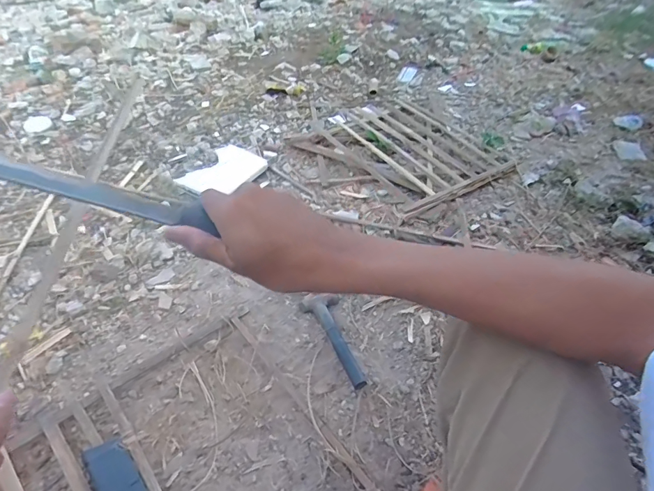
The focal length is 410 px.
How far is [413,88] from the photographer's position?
1604mm

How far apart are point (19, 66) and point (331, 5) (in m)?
1.489

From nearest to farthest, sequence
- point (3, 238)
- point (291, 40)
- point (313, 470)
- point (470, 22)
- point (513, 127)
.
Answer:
point (313, 470)
point (3, 238)
point (513, 127)
point (291, 40)
point (470, 22)

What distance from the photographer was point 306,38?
189.0 centimetres

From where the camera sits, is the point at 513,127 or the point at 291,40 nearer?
the point at 513,127

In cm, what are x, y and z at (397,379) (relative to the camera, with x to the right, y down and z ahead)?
(13.6, 25.8, 79.1)

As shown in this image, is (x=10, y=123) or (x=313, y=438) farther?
(x=10, y=123)

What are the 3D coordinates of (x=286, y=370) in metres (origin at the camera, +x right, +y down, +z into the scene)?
(-0.078, 0.243, 0.801)

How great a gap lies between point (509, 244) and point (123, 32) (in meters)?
1.753

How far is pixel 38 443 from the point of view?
69.5 cm

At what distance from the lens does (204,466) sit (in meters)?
0.677

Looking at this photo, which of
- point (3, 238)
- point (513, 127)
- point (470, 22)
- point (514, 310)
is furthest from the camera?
point (470, 22)

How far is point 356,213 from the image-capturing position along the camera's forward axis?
1112mm

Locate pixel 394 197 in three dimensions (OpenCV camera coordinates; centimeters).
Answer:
(19.7, -13.8, 119.2)

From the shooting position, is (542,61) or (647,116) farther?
(542,61)

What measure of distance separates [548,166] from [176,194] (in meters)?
1.161

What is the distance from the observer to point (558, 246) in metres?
1.081

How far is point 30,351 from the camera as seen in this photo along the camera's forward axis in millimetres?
789

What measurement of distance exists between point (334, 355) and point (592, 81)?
5.699ft

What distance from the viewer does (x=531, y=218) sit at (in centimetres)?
115.3

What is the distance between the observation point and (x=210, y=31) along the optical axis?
6.013 ft

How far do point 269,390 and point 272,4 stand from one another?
82.84 inches

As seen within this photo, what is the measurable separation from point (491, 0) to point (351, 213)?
198.2cm
